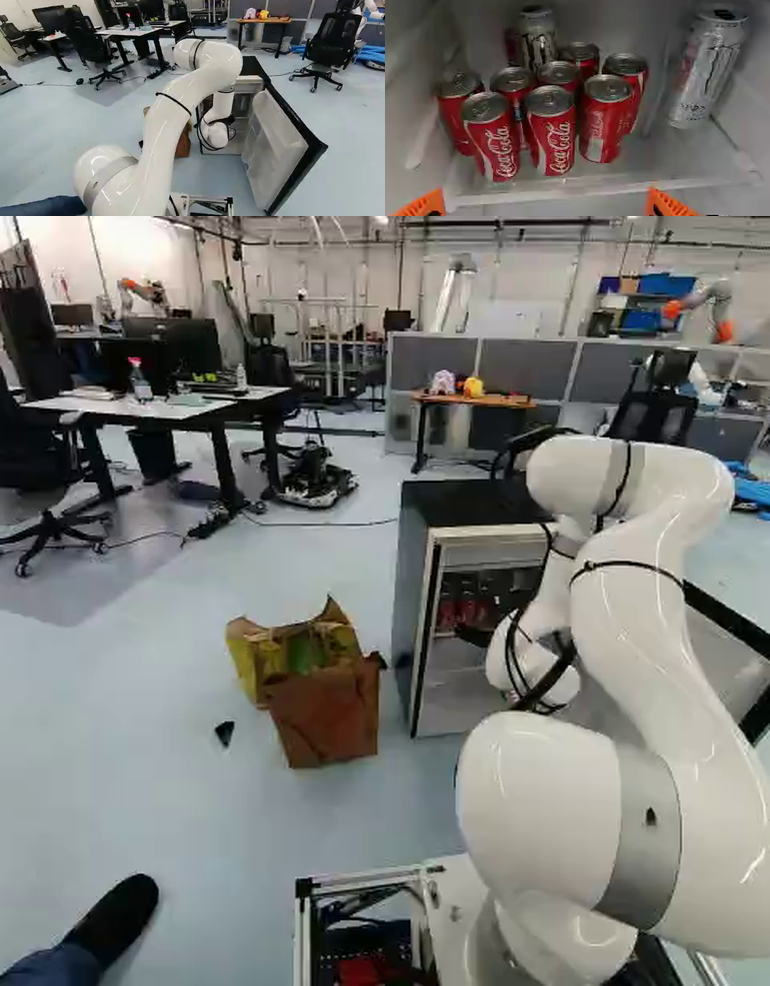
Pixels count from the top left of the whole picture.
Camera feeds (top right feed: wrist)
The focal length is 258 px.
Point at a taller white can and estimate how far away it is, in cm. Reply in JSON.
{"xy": [706, 69], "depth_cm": 30.4}
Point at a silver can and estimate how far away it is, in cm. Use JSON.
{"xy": [536, 38], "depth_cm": 35.1}
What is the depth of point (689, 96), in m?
0.335
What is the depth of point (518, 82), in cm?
31.0
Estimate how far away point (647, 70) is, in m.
0.322
